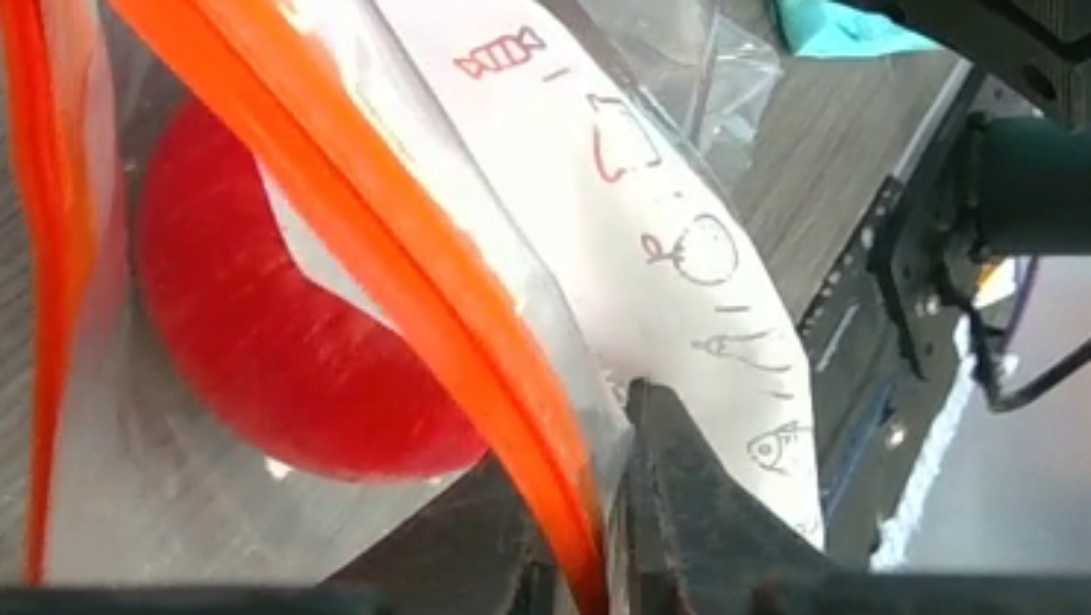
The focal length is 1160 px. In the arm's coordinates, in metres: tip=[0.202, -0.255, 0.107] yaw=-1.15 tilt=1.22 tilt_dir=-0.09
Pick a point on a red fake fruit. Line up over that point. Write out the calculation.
Red fake fruit: pixel (307, 378)
Spot straight below the gripper: (369, 386)
Gap right in the picture ≈ -0.005 m
Gap up in the picture ≈ 0.001 m
Picture right, in the arm's axes = (cos(yaw), sin(yaw)) = (cos(-1.15), sin(-1.15)) = (0.408, -0.913)
Picture up, in the arm's axes = (-sin(yaw), cos(yaw)) = (0.913, 0.408)
Move = gap right × picture right + gap up × picture up = -0.005 × (0.408, -0.913) + 0.001 × (0.913, 0.408) = (-0.001, 0.005) m
Goal = tip + move = (0.202, -0.255) + (-0.001, 0.005) = (0.201, -0.250) m
Length of the move = √((-0.001)² + 0.005²) = 0.005 m
Already lined up (within 0.02 m)? 0.005 < 0.02, so yes
